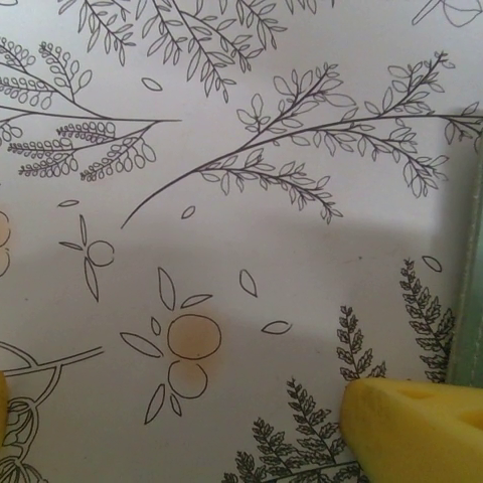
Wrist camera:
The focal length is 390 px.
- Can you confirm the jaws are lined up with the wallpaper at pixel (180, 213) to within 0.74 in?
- no
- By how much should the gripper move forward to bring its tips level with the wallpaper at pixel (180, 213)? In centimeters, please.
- 2.0 cm
